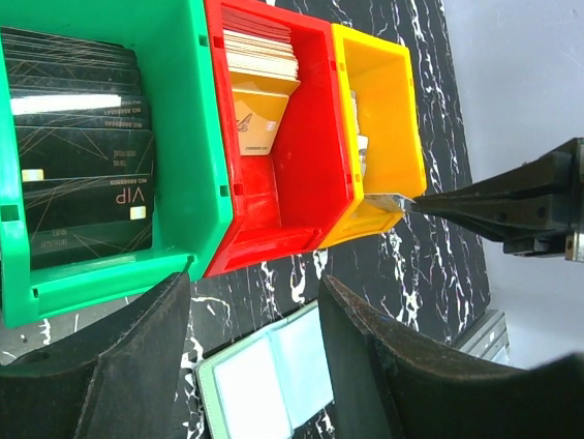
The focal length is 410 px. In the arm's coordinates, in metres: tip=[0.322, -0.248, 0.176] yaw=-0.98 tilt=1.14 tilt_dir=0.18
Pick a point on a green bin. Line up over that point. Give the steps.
Green bin: at (156, 20)
Going straight down, the gripper lands at: (122, 282)
Error right in the picture ~ 0.006 m
Error up in the picture ~ 0.158 m
Picture right, in the arm's axes = (cos(yaw), sin(yaw)) = (cos(-0.98), sin(-0.98)) = (0.557, -0.830)
Picture up, in the arm's axes = (-sin(yaw), cos(yaw)) = (0.830, 0.557)
Move = error right * picture right + error up * picture up = 0.006 * (0.557, -0.830) + 0.158 * (0.830, 0.557) = (0.134, 0.083) m
Goal = tip + move = (0.322, -0.248) + (0.134, 0.083) = (0.456, -0.165) m
Distance to move = sqrt(0.134**2 + 0.083**2) = 0.158 m
Lined up before the move (within 0.02 m)? 0.158 >= 0.02, so no
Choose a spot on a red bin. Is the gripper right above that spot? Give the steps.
Red bin: at (292, 193)
Going straight down, the gripper lands at: (122, 282)
Error right in the picture ~ 0.159 m
Error up in the picture ~ 0.079 m
Picture right, in the arm's axes = (cos(yaw), sin(yaw)) = (cos(-0.98), sin(-0.98)) = (0.557, -0.830)
Picture up, in the arm's axes = (-sin(yaw), cos(yaw)) = (0.830, 0.557)
Move = error right * picture right + error up * picture up = 0.159 * (0.557, -0.830) + 0.079 * (0.830, 0.557) = (0.154, -0.088) m
Goal = tip + move = (0.322, -0.248) + (0.154, -0.088) = (0.476, -0.336) m
Distance to move = sqrt(0.154**2 + (-0.088)**2) = 0.177 m
Lined up (within 0.02 m)? 0.177 >= 0.02, so no
